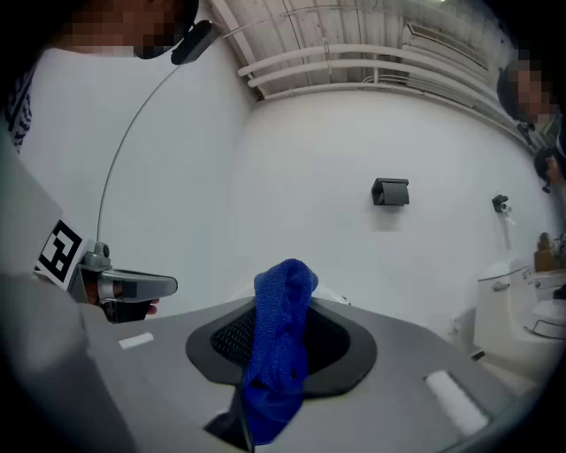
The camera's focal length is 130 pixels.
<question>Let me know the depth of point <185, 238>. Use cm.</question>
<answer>Estimated at 70.5 centimeters.</answer>
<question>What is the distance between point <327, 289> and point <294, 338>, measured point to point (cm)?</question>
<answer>Roughly 30.0 centimeters in a straight line.</answer>
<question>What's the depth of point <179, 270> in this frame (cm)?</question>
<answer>64.4 centimeters.</answer>
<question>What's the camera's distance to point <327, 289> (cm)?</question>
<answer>Estimated at 34.0 centimeters.</answer>
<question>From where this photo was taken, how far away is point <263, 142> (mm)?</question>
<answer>Close to 1000 millimeters.</answer>
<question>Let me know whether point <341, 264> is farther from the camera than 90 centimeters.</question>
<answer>No</answer>
